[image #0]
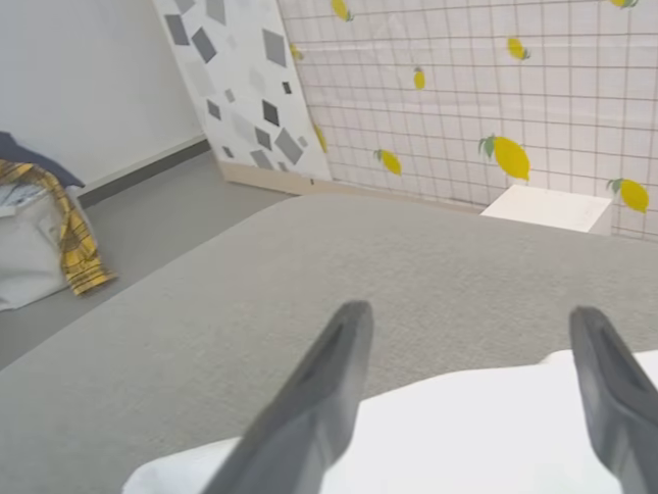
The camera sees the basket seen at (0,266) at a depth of 1.42 metres.
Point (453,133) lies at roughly 1.07 metres from the camera.
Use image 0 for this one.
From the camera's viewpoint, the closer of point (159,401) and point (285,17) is point (159,401).
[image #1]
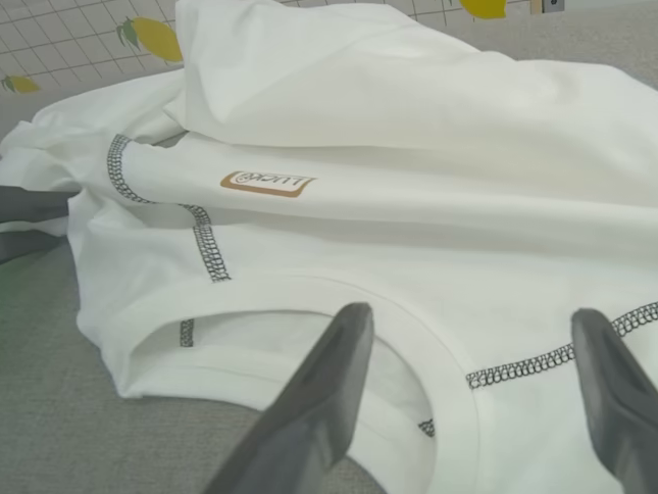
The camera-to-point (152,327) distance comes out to 0.22 metres.
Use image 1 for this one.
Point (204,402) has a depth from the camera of 0.22 metres.
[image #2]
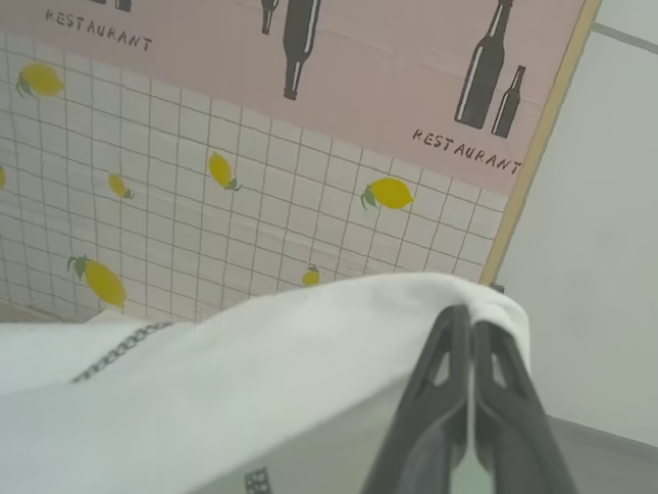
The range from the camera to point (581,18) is 0.64 metres.
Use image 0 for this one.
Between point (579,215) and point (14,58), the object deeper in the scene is point (14,58).
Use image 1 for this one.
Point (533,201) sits 0.19 metres from the camera.
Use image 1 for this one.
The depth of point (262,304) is 0.22 metres.
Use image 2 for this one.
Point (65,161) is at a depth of 0.99 metres.
